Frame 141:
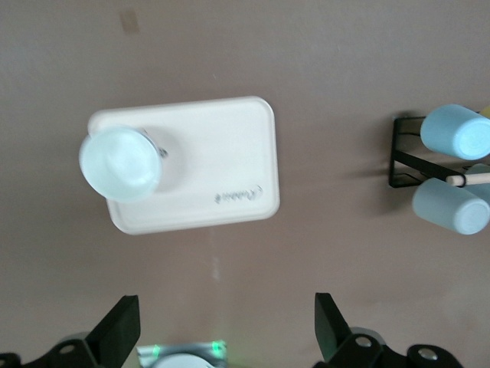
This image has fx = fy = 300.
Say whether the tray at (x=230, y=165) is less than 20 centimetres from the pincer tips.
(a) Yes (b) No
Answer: b
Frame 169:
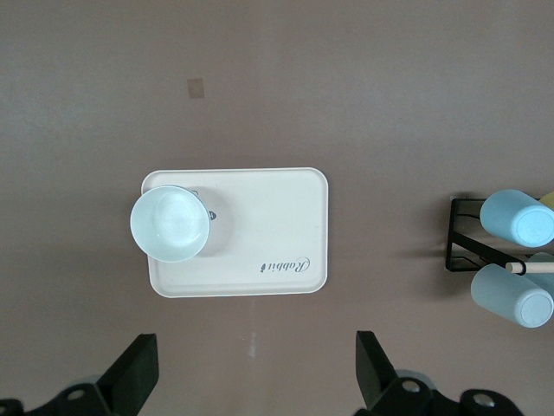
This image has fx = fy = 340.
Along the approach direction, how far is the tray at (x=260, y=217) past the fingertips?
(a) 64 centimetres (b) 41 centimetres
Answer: b
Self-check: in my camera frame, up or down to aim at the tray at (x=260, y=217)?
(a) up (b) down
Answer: a
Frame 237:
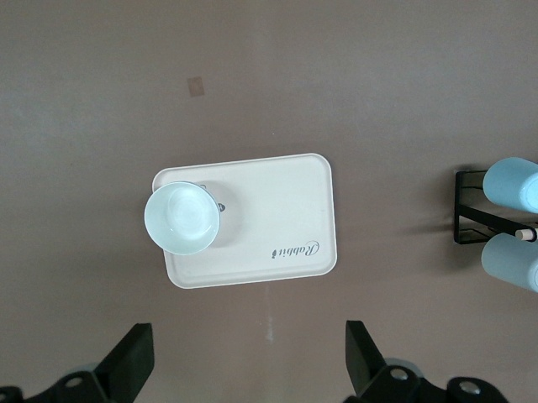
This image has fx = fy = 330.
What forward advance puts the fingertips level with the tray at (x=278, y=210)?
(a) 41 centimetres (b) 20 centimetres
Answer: a
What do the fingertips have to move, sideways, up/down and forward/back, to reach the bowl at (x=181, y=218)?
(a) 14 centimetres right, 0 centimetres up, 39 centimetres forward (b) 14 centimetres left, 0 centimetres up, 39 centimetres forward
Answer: b
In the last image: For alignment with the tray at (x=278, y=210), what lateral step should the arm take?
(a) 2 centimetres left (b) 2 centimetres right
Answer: b
